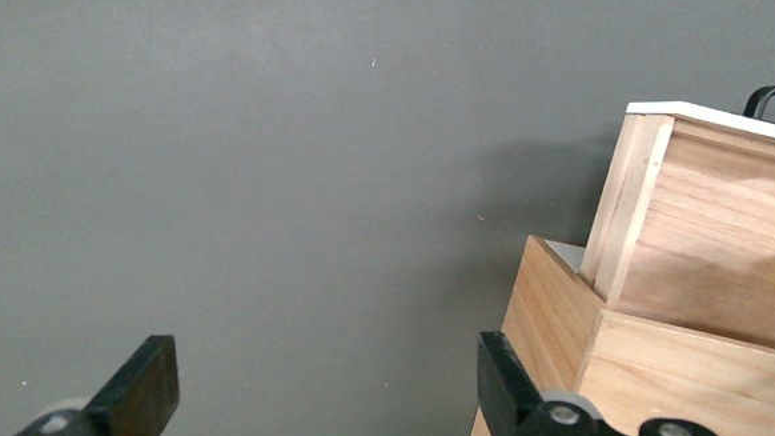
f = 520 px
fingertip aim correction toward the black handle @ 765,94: 31.7 centimetres right / 10.2 centimetres up.
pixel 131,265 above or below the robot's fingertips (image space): Above.
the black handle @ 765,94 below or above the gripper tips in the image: Above.
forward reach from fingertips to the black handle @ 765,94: 23.6 centimetres.
